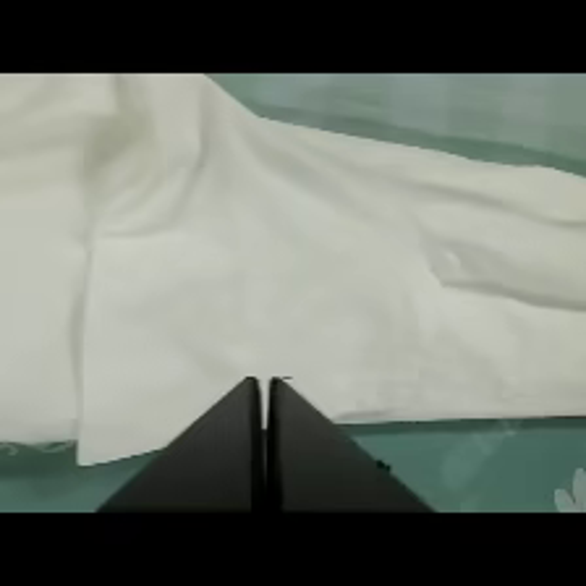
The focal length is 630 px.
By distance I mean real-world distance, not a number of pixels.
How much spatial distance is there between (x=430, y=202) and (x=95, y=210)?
0.606 ft

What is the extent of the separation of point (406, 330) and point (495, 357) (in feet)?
0.237

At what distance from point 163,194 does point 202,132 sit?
3.5cm

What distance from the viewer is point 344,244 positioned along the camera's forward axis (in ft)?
1.095

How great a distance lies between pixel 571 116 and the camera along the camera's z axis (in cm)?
39.5

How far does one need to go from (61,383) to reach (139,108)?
0.420 feet

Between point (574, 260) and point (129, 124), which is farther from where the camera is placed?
point (574, 260)

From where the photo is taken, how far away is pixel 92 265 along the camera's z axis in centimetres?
28.1

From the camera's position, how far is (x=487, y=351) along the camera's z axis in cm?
38.7

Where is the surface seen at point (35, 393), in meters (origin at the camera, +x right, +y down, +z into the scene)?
(-0.104, 0.040, 0.275)

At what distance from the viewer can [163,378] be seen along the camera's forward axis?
0.299 metres

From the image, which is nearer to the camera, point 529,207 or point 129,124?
point 129,124

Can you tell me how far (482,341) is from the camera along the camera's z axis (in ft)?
1.260

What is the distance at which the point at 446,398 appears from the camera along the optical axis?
377mm

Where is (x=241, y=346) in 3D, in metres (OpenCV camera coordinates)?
(-0.016, 0.022, 0.314)

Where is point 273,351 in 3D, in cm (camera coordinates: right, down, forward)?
(0.0, 2.5, 32.1)

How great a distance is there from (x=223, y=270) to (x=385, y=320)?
0.101 meters

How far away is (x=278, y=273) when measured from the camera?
0.317 meters

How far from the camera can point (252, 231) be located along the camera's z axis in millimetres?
311

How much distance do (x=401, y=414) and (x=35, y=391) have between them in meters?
0.200
